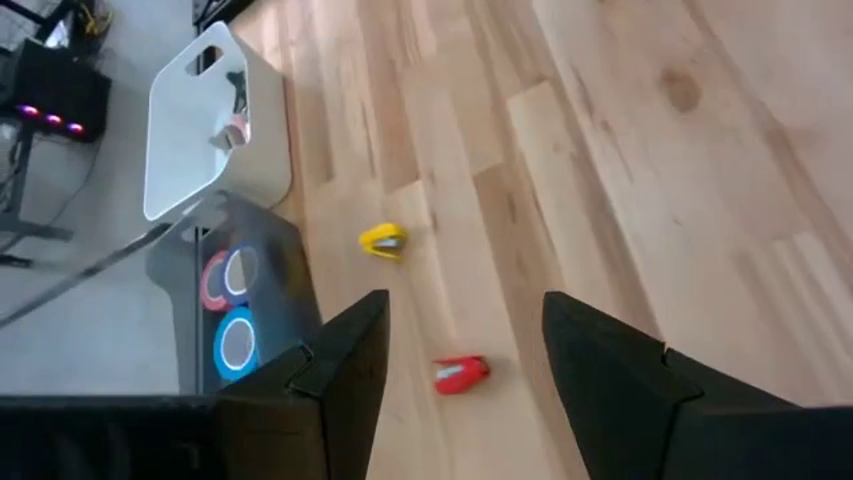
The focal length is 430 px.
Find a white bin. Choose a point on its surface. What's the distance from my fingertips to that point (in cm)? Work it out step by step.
Where the fingertips would meet: at (469, 319), depth: about 11.0 cm
White bin: at (193, 168), depth: about 50.7 cm
Forward = object depth - fingertip depth = 50.7 - 11.0 = 39.7 cm
Right of the fingertips: about -28.9 cm
Down from the fingertips: about -10.8 cm
Distance = sqrt(forward^2 + right^2 + down^2) = sqrt(39.7^2 + (-28.9)^2 + (-10.8)^2) = 50.3 cm
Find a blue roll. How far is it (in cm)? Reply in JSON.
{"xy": [235, 342], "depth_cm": 36.2}
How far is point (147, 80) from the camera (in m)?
2.85
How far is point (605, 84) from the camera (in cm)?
30.6
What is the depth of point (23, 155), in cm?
300.4
